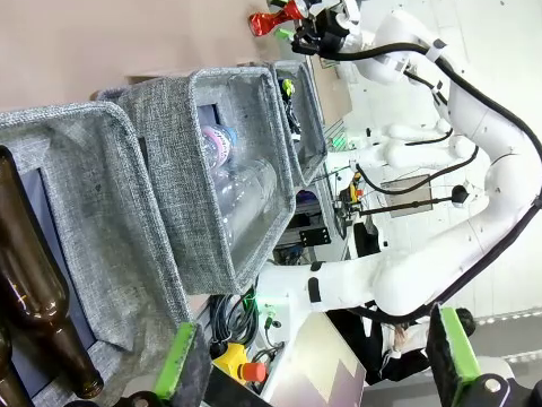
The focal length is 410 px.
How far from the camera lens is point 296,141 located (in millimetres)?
896

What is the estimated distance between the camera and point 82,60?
0.357 m

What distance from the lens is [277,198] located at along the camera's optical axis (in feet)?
2.077

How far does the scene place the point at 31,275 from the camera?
0.220 m

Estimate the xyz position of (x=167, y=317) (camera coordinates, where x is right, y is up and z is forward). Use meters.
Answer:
(-0.089, -0.099, 0.340)

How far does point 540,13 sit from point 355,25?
3.126 metres

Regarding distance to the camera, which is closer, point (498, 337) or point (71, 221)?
point (71, 221)

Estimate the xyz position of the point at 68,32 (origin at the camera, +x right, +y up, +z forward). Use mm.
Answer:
(-193, 168, 338)

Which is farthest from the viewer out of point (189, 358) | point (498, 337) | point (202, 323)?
point (498, 337)

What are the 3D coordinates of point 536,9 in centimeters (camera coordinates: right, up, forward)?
(231.3, 167.1, 272.3)

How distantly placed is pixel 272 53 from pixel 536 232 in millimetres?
3456

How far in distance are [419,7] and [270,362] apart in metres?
3.179

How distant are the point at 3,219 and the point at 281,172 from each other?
0.452 m

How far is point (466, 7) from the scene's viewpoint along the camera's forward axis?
114.80 inches

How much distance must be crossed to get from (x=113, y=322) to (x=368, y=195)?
268.1cm

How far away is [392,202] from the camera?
9.359 ft

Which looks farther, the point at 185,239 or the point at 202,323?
the point at 202,323

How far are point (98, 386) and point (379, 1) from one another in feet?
11.653

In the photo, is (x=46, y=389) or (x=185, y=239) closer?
(x=46, y=389)

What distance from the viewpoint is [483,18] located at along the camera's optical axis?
9.518 feet

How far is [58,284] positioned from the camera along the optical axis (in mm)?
235

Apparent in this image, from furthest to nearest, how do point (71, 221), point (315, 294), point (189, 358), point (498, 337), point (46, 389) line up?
point (498, 337) → point (315, 294) → point (71, 221) → point (46, 389) → point (189, 358)

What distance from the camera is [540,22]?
2.747 m
